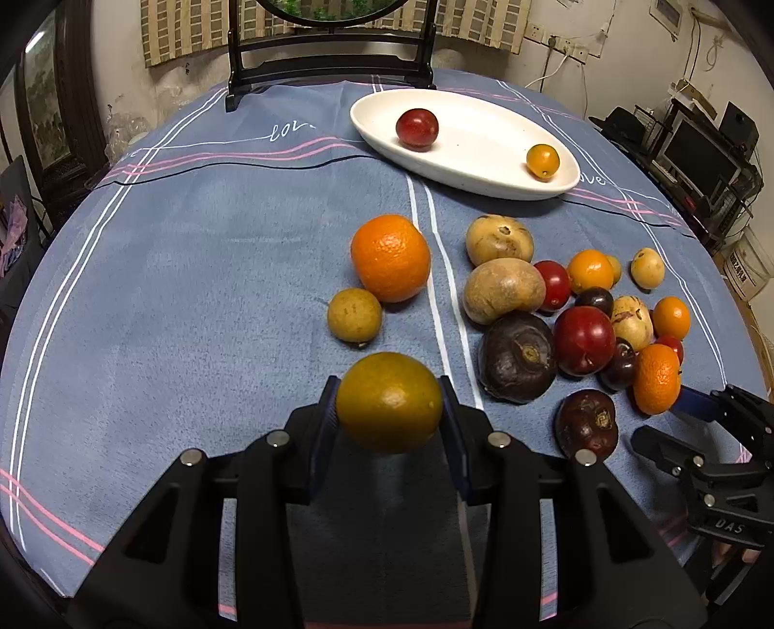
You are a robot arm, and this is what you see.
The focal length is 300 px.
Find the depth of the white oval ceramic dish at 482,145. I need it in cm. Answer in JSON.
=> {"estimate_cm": 29.4}
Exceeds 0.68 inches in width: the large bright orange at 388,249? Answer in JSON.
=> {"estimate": true}
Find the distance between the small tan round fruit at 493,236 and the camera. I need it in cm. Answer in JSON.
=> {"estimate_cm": 16.6}
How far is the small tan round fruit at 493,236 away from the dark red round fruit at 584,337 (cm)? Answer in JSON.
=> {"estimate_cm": 7.9}
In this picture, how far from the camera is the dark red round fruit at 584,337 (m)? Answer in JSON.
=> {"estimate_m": 0.127}
